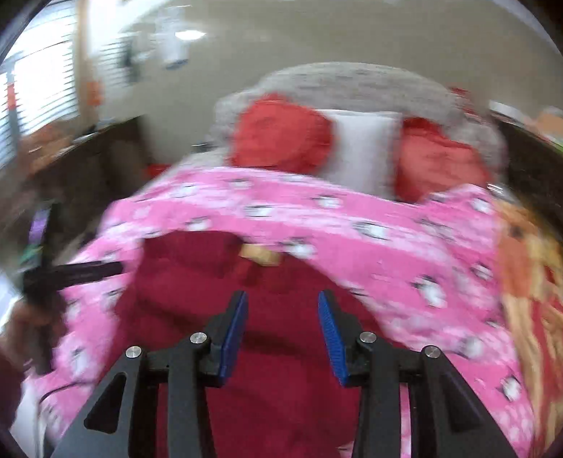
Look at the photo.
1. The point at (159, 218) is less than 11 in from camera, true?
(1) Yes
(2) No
2
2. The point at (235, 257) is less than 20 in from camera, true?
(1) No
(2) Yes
2
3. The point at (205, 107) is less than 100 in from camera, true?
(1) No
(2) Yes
2
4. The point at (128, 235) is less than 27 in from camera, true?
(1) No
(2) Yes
2
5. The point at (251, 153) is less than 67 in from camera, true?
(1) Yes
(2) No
1
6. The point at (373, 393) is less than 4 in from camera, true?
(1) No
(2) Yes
2
